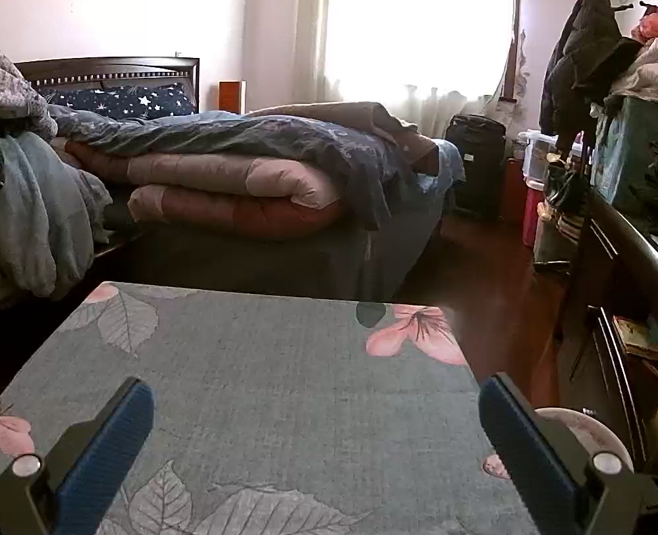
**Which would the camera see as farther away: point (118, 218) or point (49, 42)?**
Point (49, 42)

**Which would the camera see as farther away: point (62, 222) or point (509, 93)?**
Point (509, 93)

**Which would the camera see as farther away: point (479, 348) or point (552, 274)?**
Point (552, 274)

